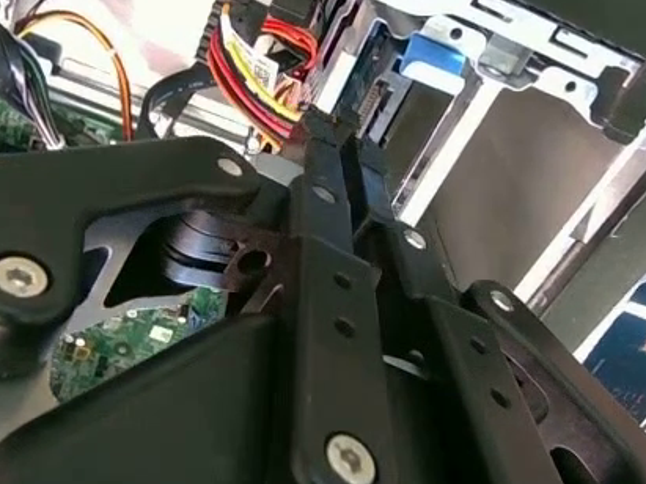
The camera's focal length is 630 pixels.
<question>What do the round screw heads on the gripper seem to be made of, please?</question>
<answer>Silvery metal.</answer>
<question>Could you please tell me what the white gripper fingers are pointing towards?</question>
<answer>The gripper fingers are black, not white.</answer>
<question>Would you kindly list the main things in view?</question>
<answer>Gripper, coloured wires, green circuit board, metal frame, blue plastic piece.</answer>
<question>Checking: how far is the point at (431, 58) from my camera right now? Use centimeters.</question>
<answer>16.1 cm</answer>
